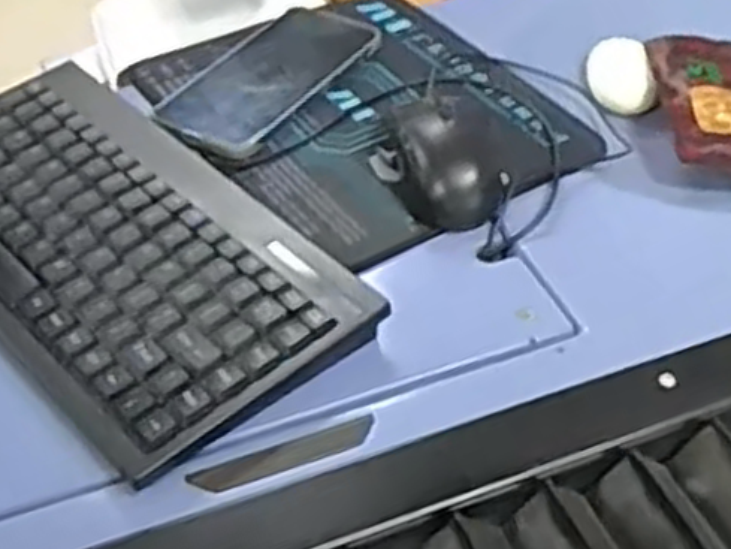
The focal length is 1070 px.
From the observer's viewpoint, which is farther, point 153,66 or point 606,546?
point 153,66

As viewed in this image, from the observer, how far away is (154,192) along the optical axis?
57.4 cm

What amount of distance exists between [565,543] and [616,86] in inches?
14.69

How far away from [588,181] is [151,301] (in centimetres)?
26.8

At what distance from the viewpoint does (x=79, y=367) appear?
490 millimetres

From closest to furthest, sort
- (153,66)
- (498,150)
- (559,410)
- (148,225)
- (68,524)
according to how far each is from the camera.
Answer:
(68,524) → (559,410) → (148,225) → (498,150) → (153,66)

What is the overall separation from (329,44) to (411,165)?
13.9 centimetres

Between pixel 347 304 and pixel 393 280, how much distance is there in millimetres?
54

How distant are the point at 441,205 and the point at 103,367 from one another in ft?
0.683

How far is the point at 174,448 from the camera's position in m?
0.460

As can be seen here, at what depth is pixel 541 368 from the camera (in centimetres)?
51.6

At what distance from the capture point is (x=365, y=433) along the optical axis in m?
0.489

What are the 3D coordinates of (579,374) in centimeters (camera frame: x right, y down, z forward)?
(10.3, 4.8, 51.5)

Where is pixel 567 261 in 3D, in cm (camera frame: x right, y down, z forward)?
(10.8, -0.7, 57.4)

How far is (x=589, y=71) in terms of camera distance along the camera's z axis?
2.410 ft

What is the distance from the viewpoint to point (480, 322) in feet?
1.767

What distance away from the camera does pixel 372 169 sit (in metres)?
0.632

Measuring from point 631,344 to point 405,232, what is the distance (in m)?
0.138

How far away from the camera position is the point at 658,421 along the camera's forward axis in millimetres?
495

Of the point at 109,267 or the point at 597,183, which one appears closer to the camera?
the point at 109,267

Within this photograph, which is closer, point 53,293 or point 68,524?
point 68,524

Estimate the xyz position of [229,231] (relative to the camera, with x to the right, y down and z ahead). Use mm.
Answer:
(-70, -22, 549)

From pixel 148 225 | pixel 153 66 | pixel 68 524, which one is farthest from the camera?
pixel 153 66
